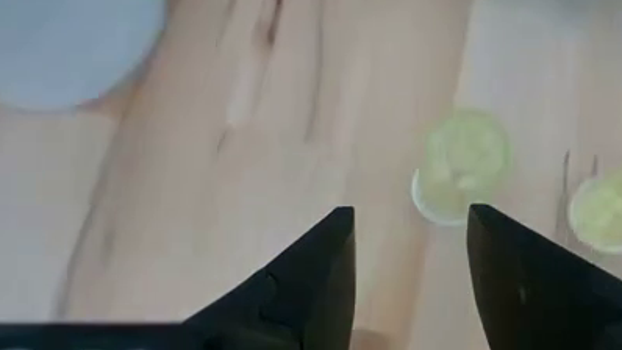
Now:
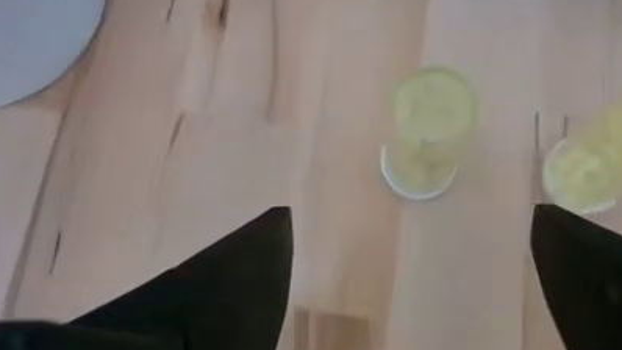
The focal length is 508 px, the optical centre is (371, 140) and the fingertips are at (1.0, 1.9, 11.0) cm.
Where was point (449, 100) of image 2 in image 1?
[483, 141]
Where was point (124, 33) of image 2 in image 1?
[178, 48]
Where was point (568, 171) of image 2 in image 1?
[594, 208]
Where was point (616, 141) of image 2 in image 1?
out of view
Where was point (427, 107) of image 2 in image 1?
[461, 145]
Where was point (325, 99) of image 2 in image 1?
[363, 123]
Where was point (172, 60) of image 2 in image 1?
[222, 76]
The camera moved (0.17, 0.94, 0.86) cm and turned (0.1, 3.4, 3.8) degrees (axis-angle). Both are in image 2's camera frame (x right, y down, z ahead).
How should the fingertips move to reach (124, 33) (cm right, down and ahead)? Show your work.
Same point in image 1: (178, 48)
Lens distortion: small
Corrected for the turn = (178, 48) rotated by (-0.1, -3.4, -3.8) degrees = (137, 61)
Disparity in y = 61 - 33 = 28 px
Pixels from centre = 61 - 140 = -79 px
Depth = (focal length * move down - pixels from centre * move ahead) / disparity = (508 * 0.94 - (-79) * 0.86) / 28 = (477.52 - (-67.94)) / 28 = 545.46 / 28 = 19.5 cm
Right of the camera: about -9.6 cm
Down from the camera: about -4.2 cm
From the fingertips = (right, down, depth) - fingertips = (-9.6, -4.2, 19.5) - (1.0, 1.9, 11.0) = (-10.6, -6.1, 8.5) cm
Between the fingers? no
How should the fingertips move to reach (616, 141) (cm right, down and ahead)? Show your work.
Same point in image 1: out of view, so can't triangulate
Depth by eye: about 12.6 cm
Right of the camera = (x - centre x) * depth / focal length = (616 - 371) * 12.6 / 508 = 6.1 cm
Down from the camera = (y - centre y) * depth / focal length = (141 - 140) * 12.6 / 508 = 0.0 cm
From the fingertips = (right, down, depth) - fingertips = (6.1, 0.0, 12.6) - (1.0, 1.9, 11.0) = (5.1, -1.9, 1.6) cm
Between the fingers? no
